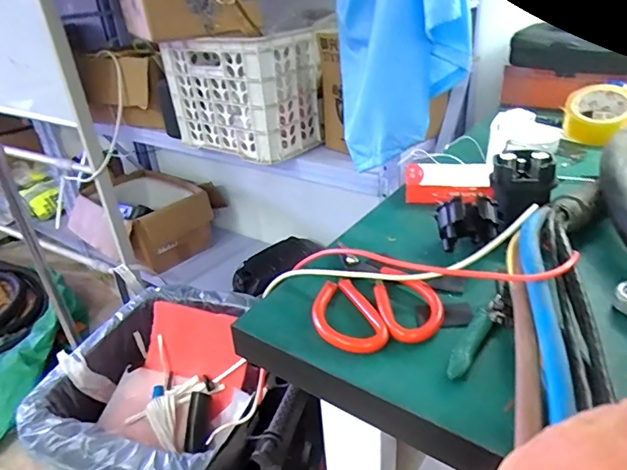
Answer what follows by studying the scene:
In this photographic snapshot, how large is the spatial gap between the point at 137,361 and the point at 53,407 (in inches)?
9.15

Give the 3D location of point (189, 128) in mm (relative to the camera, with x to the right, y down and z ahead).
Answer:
(-327, -282, 1226)

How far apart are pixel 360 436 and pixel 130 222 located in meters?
1.386

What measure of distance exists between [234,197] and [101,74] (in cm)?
86.7

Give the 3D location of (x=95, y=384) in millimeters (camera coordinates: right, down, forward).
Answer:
(-414, 283, 885)

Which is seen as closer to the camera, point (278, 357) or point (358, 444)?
point (278, 357)

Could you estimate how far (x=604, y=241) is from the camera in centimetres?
53.4

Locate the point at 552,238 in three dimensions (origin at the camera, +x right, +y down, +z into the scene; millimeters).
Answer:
(223, 3, 435)

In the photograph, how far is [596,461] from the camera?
0.733ft

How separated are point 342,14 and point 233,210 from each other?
144.3 cm

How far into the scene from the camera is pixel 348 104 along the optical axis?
2.840ft

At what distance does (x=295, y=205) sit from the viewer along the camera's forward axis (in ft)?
6.525

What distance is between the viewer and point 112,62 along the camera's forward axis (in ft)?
4.640

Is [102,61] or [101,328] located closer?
[101,328]

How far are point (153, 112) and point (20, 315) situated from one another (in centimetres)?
110.2

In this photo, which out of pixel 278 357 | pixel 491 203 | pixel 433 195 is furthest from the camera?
pixel 433 195

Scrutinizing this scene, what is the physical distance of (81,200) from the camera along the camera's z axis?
212.1cm

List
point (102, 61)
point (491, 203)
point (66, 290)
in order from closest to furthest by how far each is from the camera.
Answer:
point (491, 203), point (102, 61), point (66, 290)

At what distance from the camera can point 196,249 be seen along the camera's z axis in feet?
6.839

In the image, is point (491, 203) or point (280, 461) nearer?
point (491, 203)

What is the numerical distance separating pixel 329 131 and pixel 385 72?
0.422 m

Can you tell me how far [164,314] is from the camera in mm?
932

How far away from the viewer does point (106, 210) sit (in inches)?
64.17
